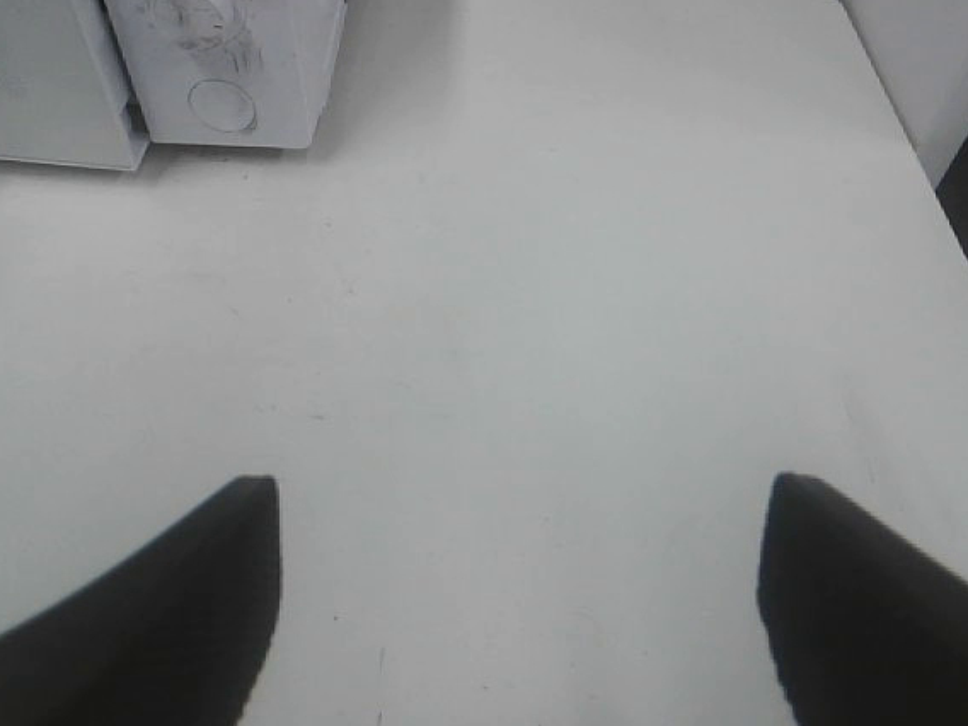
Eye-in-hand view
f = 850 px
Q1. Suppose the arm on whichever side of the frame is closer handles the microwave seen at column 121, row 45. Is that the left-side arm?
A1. Yes

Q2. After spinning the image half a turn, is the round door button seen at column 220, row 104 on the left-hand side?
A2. No

